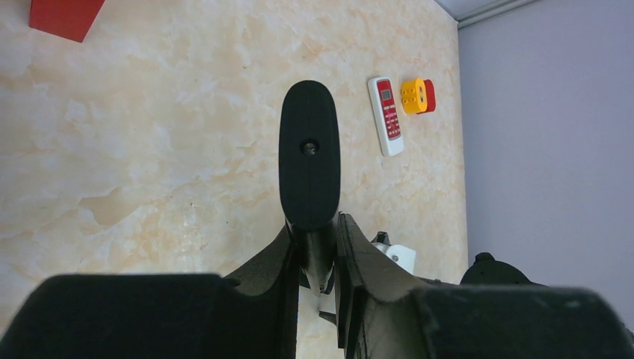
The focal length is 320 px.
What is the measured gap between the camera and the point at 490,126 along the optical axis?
32.89 inches

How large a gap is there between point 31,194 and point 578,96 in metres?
0.936

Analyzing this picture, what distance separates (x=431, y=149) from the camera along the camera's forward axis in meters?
0.697

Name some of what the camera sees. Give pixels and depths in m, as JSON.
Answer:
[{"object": "remote", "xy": [386, 117], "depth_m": 0.545}]

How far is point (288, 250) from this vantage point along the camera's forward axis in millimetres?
103

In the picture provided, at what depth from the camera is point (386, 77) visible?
1.815 feet

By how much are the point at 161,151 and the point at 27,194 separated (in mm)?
99

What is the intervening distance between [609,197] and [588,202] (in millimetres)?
37

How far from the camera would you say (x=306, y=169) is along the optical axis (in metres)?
0.081

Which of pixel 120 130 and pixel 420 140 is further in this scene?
pixel 420 140

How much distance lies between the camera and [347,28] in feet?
1.662

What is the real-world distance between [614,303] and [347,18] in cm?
54.5

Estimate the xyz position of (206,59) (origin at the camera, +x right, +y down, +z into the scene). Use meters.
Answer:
(-0.120, -0.125, 0.334)

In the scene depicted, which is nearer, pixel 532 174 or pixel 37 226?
pixel 37 226

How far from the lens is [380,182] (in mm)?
549

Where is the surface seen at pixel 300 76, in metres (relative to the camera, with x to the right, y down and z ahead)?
(-0.029, -0.137, 0.429)

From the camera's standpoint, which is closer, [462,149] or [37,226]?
[37,226]

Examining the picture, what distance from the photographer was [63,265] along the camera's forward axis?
24.2 centimetres
